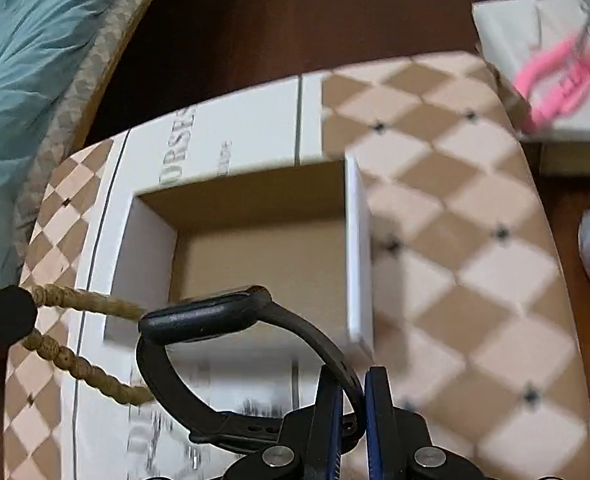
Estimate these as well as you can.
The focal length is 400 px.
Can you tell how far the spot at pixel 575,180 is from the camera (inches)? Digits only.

26.9

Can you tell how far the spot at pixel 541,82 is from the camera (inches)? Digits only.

23.5

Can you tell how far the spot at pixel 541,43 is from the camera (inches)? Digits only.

25.8

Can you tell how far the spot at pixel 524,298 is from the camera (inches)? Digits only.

9.4

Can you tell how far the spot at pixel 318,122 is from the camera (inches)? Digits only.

14.4

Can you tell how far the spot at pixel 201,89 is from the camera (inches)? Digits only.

47.6

